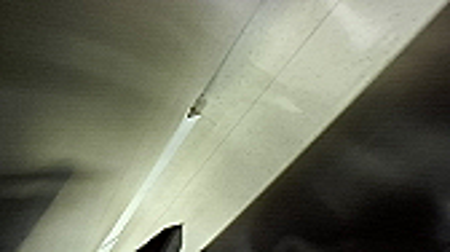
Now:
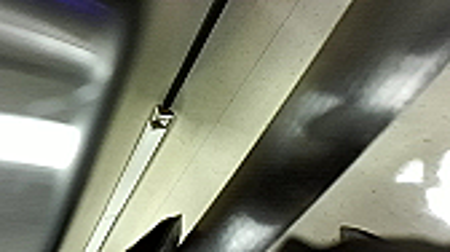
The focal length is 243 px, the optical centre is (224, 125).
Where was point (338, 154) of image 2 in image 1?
moved
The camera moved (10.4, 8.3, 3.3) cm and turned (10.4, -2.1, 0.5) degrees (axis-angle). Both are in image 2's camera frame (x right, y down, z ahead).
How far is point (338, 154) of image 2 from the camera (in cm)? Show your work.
Match in image 1: it moved, so can't triangulate
Estimated depth ≈ 11.3 cm
